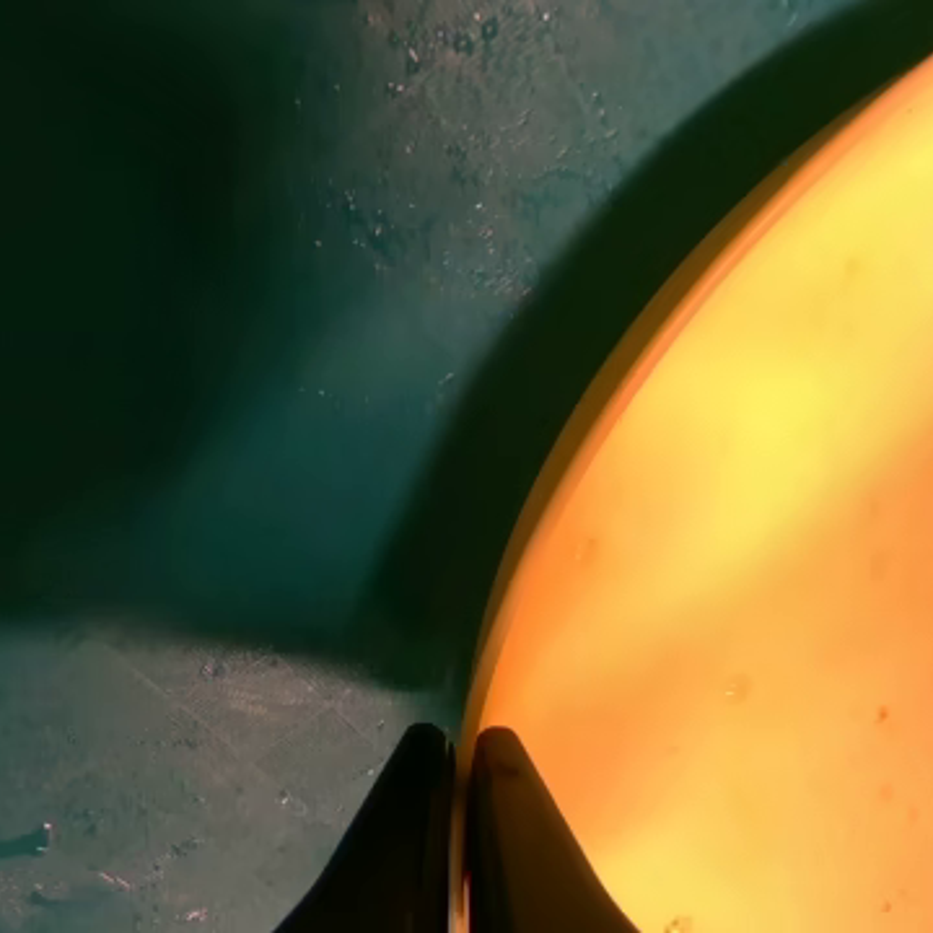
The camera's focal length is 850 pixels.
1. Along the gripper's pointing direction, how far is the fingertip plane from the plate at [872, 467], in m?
around 0.025 meters
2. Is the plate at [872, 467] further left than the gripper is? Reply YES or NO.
NO
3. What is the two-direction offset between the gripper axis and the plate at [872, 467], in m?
0.053 meters right and 0.025 meters up
